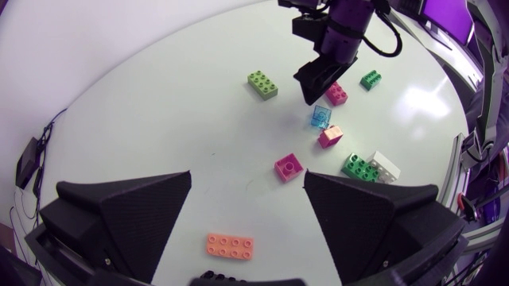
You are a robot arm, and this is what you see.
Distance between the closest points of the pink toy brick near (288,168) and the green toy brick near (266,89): 12.2 centimetres
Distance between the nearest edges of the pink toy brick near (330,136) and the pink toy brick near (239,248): 17.9 centimetres
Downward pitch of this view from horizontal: 64 deg
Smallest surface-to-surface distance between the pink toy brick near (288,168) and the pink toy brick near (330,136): 5.5 centimetres
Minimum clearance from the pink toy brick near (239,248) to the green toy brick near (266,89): 23.8 centimetres
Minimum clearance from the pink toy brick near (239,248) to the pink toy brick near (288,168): 9.3 centimetres
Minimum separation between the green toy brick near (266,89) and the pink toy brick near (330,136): 11.6 centimetres
